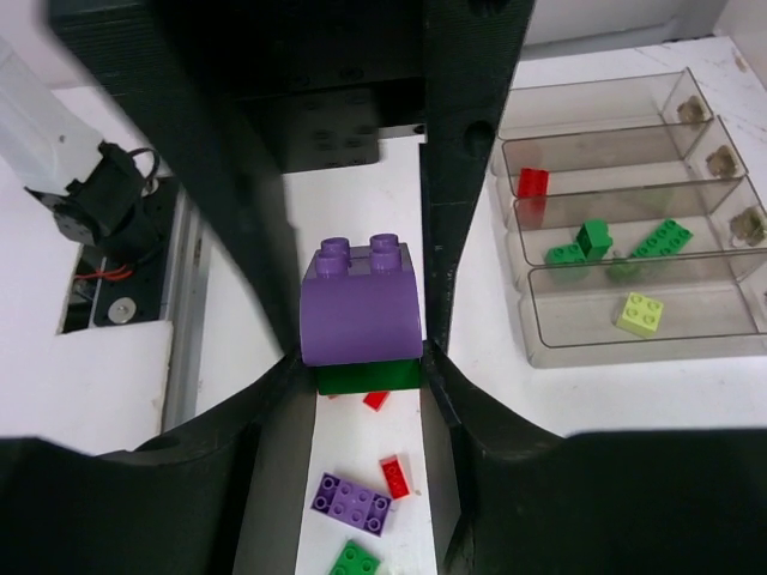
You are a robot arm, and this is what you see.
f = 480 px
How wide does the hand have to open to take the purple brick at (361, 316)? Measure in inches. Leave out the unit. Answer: 1.2
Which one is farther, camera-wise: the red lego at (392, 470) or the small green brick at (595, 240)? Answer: small green brick
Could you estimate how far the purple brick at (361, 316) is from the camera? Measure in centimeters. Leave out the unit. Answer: 12.6
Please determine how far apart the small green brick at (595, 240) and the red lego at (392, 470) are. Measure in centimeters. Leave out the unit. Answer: 29.4
